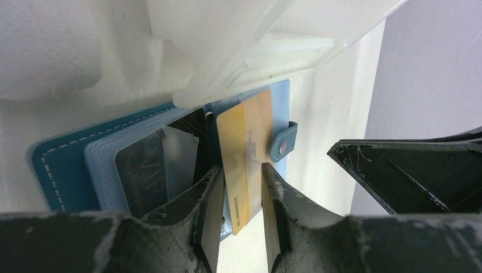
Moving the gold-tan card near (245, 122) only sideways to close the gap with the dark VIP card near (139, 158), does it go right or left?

Left.

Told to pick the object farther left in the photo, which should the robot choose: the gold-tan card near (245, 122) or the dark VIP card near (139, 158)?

The dark VIP card.

